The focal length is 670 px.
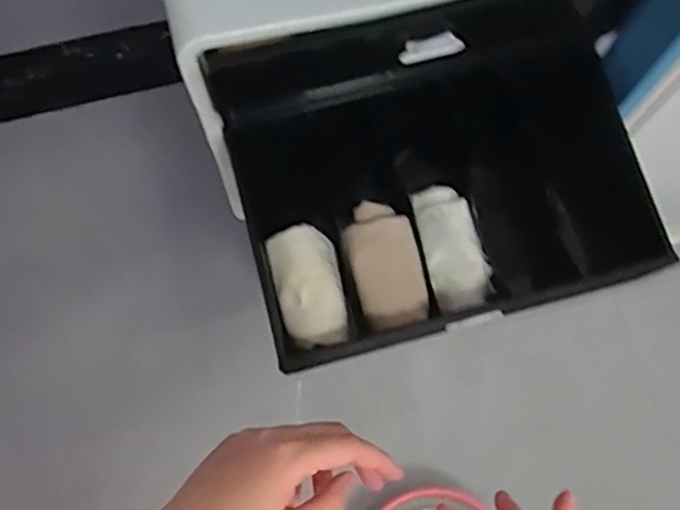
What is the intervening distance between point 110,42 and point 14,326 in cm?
64.7

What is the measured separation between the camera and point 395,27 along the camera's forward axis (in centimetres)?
45.3

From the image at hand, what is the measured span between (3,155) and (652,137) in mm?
1283

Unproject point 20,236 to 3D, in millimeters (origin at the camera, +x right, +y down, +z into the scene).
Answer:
(-670, -39, 1408)

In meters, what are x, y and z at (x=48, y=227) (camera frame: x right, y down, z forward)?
(-0.616, -0.059, 1.422)

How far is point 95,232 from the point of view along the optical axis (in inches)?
55.76

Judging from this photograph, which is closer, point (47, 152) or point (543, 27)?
point (543, 27)

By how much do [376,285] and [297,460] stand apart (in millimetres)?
210

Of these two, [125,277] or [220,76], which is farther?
[125,277]

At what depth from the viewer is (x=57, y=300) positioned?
135.5 centimetres

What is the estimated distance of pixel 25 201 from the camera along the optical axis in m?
1.428

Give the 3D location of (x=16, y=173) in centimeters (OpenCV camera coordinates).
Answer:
(-68.9, -17.5, 143.1)

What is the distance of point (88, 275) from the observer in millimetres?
1379

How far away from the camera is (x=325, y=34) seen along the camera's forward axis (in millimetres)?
439

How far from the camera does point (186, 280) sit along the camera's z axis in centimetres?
135.0

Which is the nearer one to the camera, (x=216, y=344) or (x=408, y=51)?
(x=408, y=51)

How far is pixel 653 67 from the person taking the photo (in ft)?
1.726

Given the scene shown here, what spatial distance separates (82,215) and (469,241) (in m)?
1.105

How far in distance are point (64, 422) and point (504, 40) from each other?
107.9 centimetres

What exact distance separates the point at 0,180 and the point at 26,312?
297mm

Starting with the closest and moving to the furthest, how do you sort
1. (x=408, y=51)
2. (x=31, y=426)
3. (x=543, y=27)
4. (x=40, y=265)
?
(x=408, y=51), (x=543, y=27), (x=31, y=426), (x=40, y=265)

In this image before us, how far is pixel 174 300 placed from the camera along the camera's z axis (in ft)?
4.389

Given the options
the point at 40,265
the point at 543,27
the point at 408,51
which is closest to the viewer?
the point at 408,51
